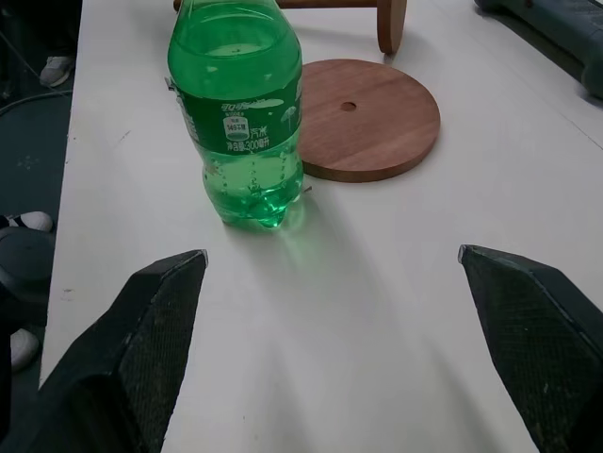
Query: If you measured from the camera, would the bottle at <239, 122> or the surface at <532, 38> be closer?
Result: The bottle at <239, 122> is nearer.
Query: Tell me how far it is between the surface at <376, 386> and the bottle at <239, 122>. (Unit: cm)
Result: Close to 13.8 cm.
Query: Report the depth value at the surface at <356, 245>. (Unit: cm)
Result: Around 22.5 cm.
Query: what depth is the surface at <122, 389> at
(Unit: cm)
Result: Close to 5.8 cm.
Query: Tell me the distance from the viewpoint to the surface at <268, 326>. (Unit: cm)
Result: The depth is 19.6 cm.
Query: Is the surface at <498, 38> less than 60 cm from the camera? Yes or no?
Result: yes
